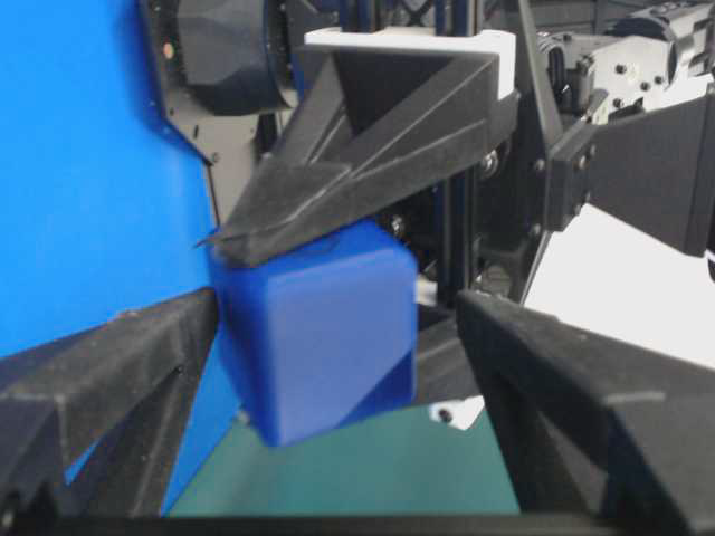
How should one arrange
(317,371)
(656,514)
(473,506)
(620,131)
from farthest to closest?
(473,506), (620,131), (317,371), (656,514)

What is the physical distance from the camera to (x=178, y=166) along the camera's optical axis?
59.2cm

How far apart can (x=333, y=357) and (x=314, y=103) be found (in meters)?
0.074

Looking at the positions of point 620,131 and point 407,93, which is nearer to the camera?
point 407,93

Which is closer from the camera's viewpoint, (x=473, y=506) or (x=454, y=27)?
(x=454, y=27)

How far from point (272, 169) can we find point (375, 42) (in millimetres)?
53

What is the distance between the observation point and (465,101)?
177 mm

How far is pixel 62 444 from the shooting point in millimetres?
83

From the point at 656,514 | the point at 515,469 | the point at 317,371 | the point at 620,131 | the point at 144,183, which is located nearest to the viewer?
the point at 656,514

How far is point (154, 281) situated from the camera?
0.569 m

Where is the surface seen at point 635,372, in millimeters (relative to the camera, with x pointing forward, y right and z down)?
(98, 38, 13)

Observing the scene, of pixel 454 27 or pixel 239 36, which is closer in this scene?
pixel 454 27

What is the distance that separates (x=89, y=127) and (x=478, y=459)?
0.450m

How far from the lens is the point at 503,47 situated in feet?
0.604

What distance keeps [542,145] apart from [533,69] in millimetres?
22

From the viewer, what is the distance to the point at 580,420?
0.096 meters

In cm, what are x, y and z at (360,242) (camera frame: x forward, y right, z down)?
(15.8, 0.2, -0.7)

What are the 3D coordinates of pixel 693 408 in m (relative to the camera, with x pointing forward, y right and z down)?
(0.085, 0.040, 0.016)

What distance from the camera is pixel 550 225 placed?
0.741 feet

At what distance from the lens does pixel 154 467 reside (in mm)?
120

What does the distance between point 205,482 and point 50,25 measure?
1.326ft

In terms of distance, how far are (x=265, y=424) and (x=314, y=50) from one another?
10.7 centimetres

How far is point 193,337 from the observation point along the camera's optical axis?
0.134 m
